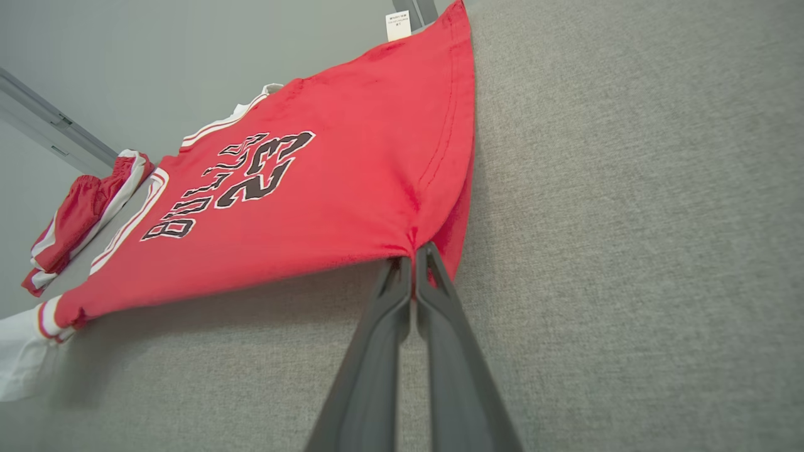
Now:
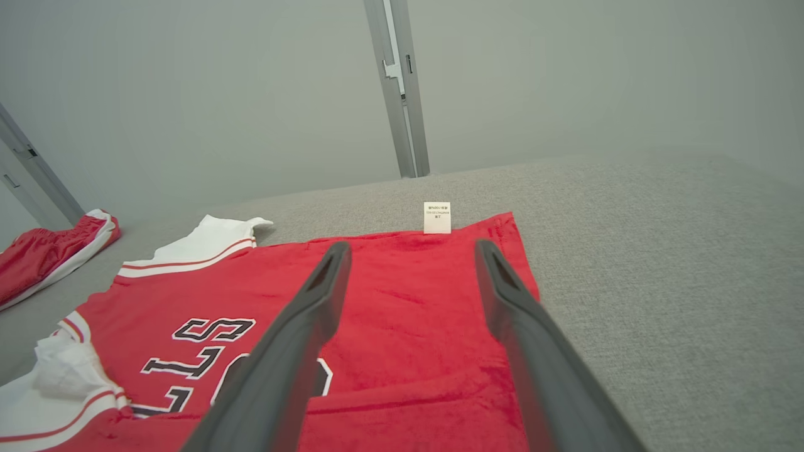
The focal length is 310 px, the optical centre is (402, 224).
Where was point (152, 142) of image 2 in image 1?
[158, 78]
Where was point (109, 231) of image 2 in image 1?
[141, 166]
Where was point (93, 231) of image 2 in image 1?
[127, 168]
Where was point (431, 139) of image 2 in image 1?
out of view
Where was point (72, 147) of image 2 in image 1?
[95, 105]
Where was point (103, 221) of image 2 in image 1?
[133, 158]
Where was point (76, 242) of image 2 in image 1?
[117, 180]
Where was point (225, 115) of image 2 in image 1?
[212, 25]
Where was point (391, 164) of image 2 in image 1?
hidden
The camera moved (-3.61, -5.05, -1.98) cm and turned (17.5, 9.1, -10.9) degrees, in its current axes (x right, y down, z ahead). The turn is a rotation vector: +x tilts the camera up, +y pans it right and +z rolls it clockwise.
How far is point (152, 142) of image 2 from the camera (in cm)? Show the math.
Match in image 1: (158, 78)
Lens distortion: too large to triangulate
Depth by eye ≈ 76.7 cm
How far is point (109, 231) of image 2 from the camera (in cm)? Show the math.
Match in image 1: (141, 166)
Lens distortion: too large to triangulate
Depth by eye ≈ 45.5 cm
